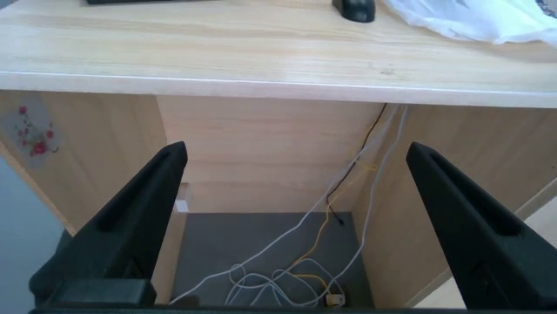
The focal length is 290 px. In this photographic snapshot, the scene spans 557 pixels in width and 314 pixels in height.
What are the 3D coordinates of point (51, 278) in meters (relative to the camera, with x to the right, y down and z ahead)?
(-0.052, 0.027, 0.067)

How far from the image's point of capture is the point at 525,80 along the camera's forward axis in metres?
0.32

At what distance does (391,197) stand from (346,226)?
34.0 centimetres

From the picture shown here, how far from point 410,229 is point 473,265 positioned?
2.669ft

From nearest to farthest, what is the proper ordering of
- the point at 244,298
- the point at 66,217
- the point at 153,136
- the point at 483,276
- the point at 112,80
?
the point at 483,276, the point at 112,80, the point at 66,217, the point at 153,136, the point at 244,298

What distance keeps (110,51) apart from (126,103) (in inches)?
13.99

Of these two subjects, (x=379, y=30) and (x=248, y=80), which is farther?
(x=379, y=30)

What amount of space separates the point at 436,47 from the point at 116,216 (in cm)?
40.2

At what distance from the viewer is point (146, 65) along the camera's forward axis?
28.4cm

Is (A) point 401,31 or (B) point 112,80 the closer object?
(B) point 112,80

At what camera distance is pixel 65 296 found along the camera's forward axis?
2.46 inches

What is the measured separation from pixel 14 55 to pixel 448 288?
911 mm

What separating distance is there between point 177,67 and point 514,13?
15.55 inches

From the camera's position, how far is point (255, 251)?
1114mm

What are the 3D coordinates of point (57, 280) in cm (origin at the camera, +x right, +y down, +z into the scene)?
(-5.0, 2.7, 6.6)

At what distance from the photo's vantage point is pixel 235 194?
1136 mm

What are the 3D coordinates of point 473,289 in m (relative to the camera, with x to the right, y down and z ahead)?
(0.062, 0.038, 0.086)

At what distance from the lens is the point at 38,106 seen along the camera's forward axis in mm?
385

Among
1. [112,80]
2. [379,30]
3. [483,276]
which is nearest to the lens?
[483,276]

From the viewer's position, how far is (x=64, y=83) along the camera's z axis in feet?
0.89

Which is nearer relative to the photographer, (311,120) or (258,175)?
(311,120)

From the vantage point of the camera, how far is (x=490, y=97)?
1.007ft

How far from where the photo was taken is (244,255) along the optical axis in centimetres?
110.0
